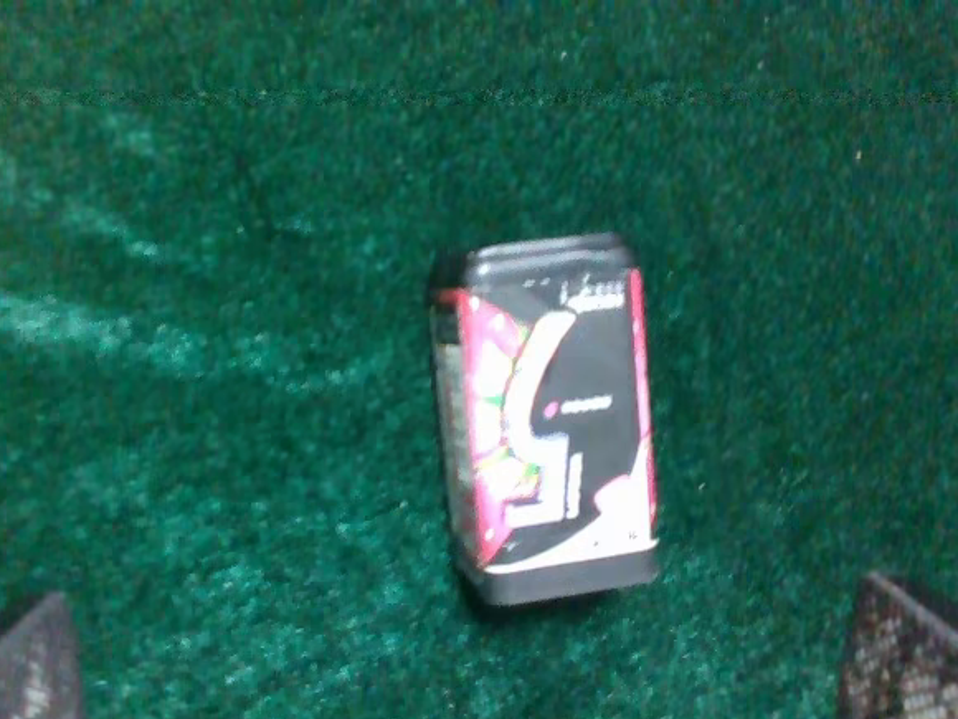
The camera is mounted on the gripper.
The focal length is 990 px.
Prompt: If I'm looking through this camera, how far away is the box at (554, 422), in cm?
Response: 21.6 centimeters

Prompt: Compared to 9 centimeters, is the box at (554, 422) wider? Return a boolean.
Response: False

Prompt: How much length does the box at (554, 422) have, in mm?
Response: 79 millimeters

